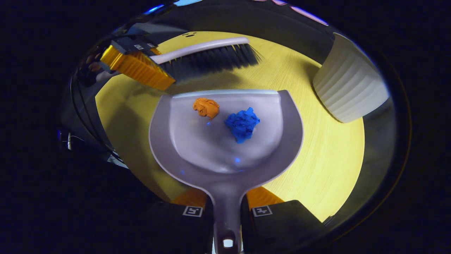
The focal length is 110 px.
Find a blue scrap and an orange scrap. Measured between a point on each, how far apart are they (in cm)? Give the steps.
Blue scrap: at (242, 123), depth ≈ 15.4 cm
Orange scrap: at (206, 107), depth ≈ 16.1 cm
Offset in the image plane ≈ 5.9 cm
Depth offset = 16.1 − 15.4 = 0.7 cm
Total distance = √(offset in the image plane² + depth offset²) = √(5.9² + 0.7²) = 5.9 cm
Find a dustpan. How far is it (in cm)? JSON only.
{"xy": [225, 155], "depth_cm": 14.9}
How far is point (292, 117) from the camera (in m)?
0.136
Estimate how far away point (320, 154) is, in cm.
16.3
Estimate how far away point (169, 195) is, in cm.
14.8
